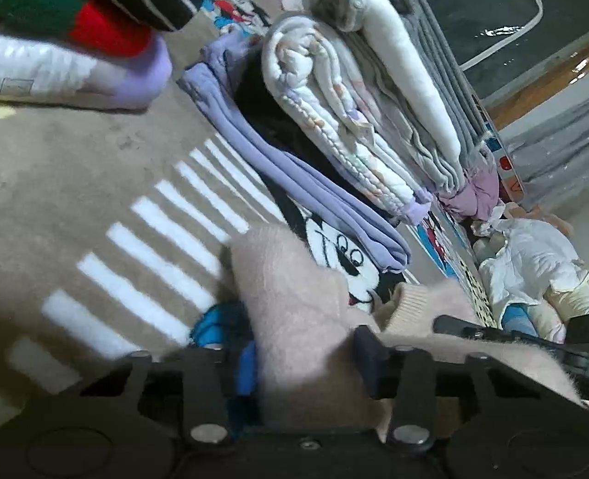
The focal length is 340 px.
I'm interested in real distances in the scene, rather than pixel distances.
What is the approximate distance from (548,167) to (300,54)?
1.80 meters

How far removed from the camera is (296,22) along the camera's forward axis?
0.21 metres

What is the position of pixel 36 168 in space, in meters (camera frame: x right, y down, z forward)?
(-0.108, -0.031, 0.111)

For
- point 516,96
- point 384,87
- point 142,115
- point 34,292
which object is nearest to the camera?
point 34,292

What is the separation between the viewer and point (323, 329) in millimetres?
126

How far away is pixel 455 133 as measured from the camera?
283mm

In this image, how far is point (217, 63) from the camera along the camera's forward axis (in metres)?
0.24

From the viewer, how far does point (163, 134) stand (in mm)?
191

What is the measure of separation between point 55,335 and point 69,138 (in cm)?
9.4

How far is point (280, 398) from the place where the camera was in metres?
0.11

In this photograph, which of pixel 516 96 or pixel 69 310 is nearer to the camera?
pixel 69 310

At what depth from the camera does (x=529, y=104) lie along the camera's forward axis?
1.31 meters

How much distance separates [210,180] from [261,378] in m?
0.13

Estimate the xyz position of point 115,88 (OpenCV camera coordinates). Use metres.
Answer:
(-0.099, -0.083, 0.156)

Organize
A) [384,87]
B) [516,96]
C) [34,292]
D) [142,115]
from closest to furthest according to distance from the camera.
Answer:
[34,292], [142,115], [384,87], [516,96]

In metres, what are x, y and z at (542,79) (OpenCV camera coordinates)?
(1.229, -0.830, 1.247)

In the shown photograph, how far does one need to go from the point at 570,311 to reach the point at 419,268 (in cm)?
68.5

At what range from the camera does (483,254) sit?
3.682ft

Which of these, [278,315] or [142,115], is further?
[142,115]

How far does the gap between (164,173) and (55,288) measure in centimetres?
9.3

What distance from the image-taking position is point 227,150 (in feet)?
0.77

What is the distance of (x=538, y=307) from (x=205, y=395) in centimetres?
106.9
